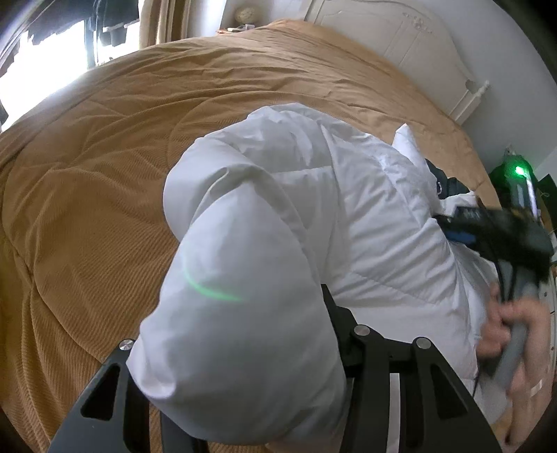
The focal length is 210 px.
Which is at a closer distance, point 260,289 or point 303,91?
point 260,289

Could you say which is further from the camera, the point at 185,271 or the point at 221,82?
the point at 221,82

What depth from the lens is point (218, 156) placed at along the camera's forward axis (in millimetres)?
107

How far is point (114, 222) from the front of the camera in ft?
0.470

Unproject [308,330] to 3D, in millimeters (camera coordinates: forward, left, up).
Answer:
(64, -11, -31)

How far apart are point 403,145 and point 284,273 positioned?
28.0cm

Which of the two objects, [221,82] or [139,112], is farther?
[221,82]

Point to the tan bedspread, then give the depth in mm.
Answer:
(104, 174), 154 mm

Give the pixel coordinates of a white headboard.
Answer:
[418,45]

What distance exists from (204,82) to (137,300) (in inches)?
12.19

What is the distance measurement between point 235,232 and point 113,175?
0.559 feet

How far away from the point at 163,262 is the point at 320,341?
12.7cm

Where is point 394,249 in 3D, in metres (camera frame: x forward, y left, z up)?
(0.145, -0.091, -0.011)

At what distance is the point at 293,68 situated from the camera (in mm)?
387

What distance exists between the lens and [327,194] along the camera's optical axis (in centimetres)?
14.5

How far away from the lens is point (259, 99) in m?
0.267

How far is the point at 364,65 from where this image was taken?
755 millimetres

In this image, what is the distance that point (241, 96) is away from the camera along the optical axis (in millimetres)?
255

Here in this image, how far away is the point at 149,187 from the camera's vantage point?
0.544 ft
